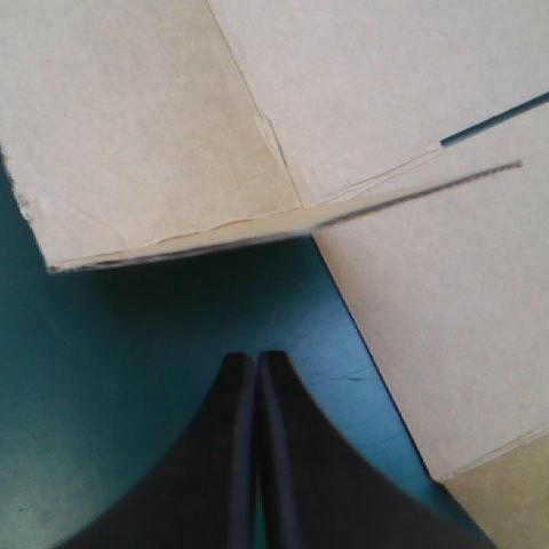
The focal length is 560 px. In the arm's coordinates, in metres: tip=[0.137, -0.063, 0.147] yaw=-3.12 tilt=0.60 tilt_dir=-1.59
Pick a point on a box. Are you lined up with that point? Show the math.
Box: at (176, 114)
Going straight down, the gripper lands at: (252, 389)
Gap right in the image ≈ -0.025 m
Gap up in the image ≈ 0.100 m
Image right, in the arm's axes = (cos(yaw), sin(yaw)) = (cos(-3.12), sin(-3.12)) = (-1.000, -0.022)
Image up, in the arm's axes = (-sin(yaw), cos(yaw)) = (0.022, -1.000)
Move = gap right * image right + gap up * image up = -0.025 * (-1.000, -0.022) + 0.100 * (0.022, -1.000) = (0.027, -0.099) m
Goal = tip + move = (0.137, -0.063) + (0.027, -0.099) = (0.164, -0.162) m
Length of the move = sqrt(0.027^2 + (-0.099)^2) = 0.103 m
Lined up (within 0.02 m)? 0.103 >= 0.02, so no
